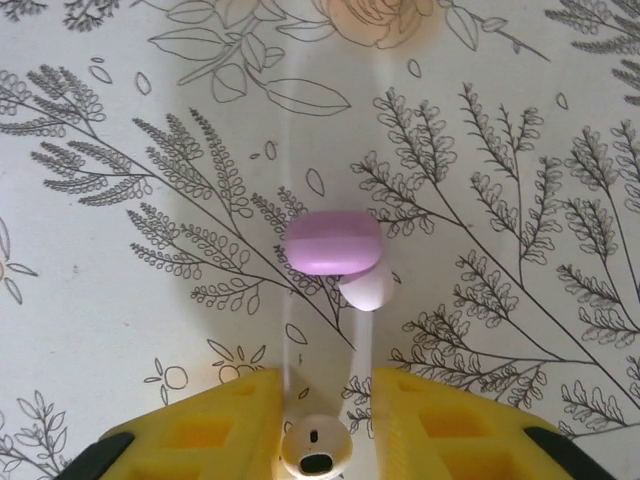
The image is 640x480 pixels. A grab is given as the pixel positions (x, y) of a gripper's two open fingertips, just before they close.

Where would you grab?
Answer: [[280, 320], [407, 187]]

